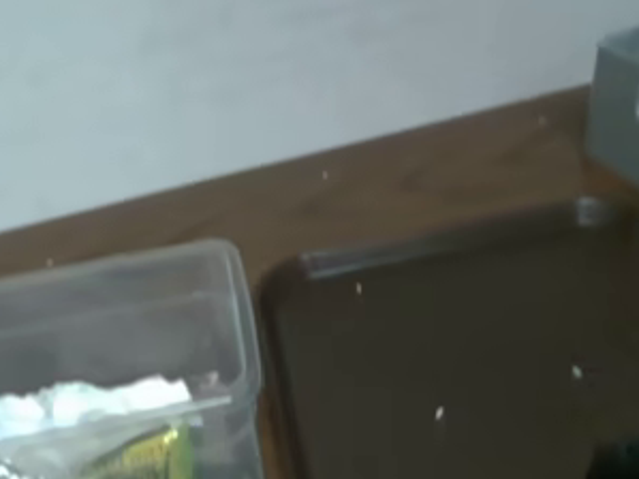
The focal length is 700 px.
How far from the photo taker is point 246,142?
2.201ft

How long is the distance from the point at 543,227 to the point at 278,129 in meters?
0.27

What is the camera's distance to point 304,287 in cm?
51.2

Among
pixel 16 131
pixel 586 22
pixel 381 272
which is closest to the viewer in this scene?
pixel 381 272

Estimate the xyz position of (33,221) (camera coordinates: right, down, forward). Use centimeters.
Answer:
(-27.3, -1.7, 64.1)

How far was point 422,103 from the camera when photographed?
71.2 centimetres

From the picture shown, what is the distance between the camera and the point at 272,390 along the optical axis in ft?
1.41

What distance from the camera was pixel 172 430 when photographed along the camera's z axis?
30.3cm

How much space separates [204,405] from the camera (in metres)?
0.30

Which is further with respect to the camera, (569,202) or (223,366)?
(569,202)

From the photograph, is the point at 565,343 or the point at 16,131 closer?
the point at 565,343

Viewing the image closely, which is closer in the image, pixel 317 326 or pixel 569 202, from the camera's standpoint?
pixel 317 326

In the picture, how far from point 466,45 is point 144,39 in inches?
12.41

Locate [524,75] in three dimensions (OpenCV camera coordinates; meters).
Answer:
(0.211, -0.170, 0.733)

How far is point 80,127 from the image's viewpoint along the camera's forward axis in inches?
24.10

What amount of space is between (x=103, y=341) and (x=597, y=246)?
0.35 metres

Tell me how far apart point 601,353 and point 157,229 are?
0.37m

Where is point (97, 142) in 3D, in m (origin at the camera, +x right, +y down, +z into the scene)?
(-0.205, -0.090, 0.624)

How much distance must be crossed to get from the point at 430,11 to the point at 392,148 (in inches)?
5.28

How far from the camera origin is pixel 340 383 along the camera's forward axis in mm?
428

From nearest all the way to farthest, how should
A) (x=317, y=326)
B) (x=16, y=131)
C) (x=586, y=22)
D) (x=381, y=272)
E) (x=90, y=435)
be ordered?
1. (x=90, y=435)
2. (x=317, y=326)
3. (x=381, y=272)
4. (x=16, y=131)
5. (x=586, y=22)

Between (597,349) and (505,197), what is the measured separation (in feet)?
0.62

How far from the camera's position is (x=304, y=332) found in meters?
0.47
